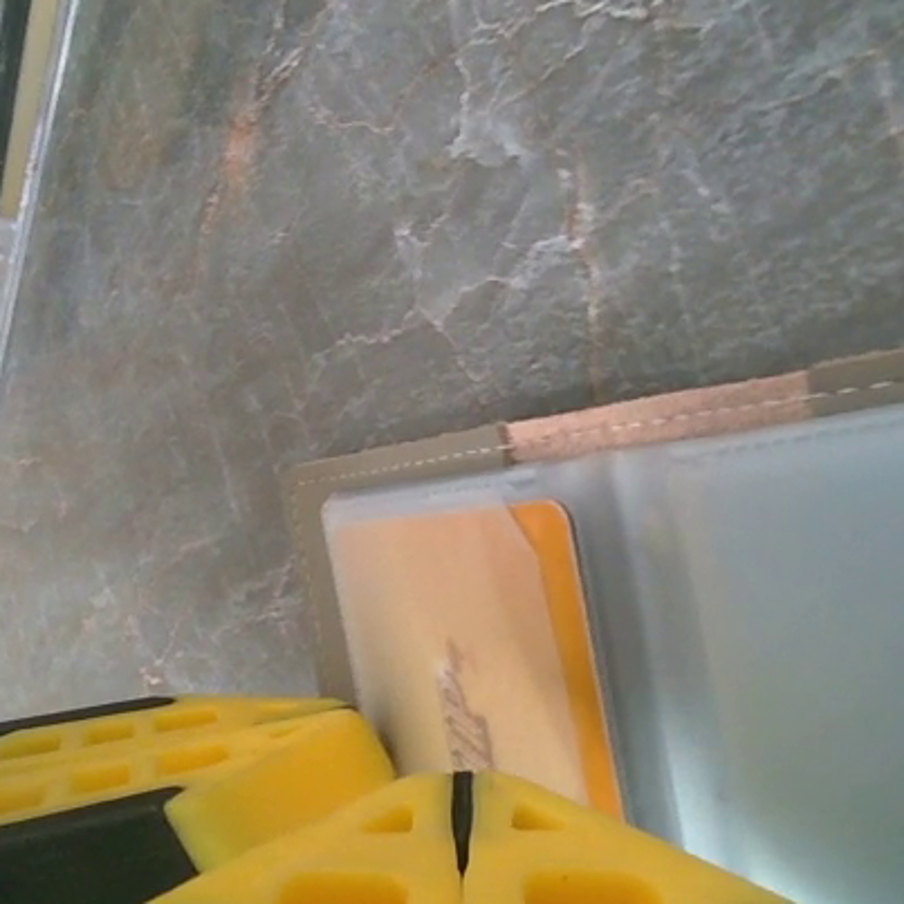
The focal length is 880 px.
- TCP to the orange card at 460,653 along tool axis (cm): 3.6
